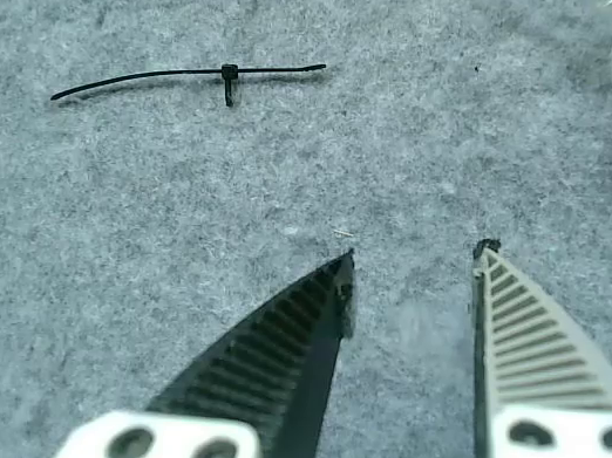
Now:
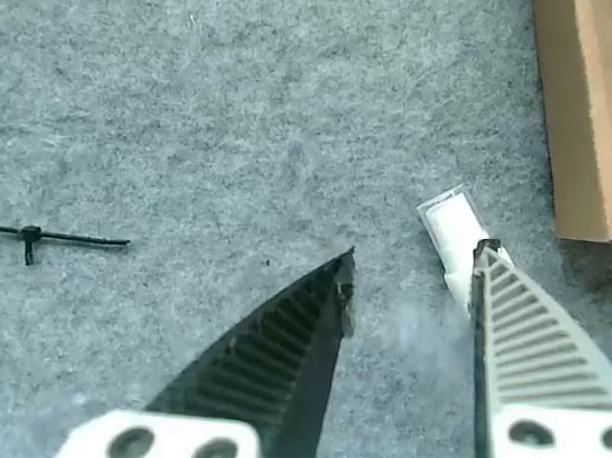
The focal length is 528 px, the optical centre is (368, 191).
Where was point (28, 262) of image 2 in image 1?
[229, 104]
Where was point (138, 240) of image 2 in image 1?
[334, 66]
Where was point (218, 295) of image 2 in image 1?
[423, 114]
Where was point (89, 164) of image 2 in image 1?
out of view
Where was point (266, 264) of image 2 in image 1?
[475, 71]
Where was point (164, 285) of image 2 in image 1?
[364, 110]
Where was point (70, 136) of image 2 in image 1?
out of view
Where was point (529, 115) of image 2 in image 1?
out of view
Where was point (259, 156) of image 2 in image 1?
out of view
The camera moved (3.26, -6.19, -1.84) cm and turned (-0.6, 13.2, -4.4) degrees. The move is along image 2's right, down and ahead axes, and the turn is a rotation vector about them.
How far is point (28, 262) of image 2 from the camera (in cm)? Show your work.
Match in image 1: (229, 104)
Lens distortion: small
Corrected for the turn = (229, 104) rotated by (0.6, -13.2, 4.4) degrees = (96, 74)
Shift in y = 74 - 262 = -188 px
Pixels from centre = 74 - 191 = -117 px
Depth = (focal length * move down - pixels from centre * move ahead) / shift = (528 * (-6.19) - (-117) * (-1.84)) / (-188) = (-3268.32 - 215.28) / (-188) = -3483.6 / (-188) = 18.5 cm
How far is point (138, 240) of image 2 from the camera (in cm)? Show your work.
Match in image 1: (334, 66)
Lens distortion: small
Corrected for the turn = (334, 66) rotated by (0.6, -13.2, 4.4) degrees = (218, 48)
Shift in y = 48 - 240 = -192 px
Pixels from centre = 48 - 191 = -143 px
Depth = (focal length * move down - pixels from centre * move ahead) / shift = (528 * (-6.19) - (-143) * (-1.84)) / (-192) = (-3268.32 - 263.12) / (-192) = -3531.44 / (-192) = 18.4 cm
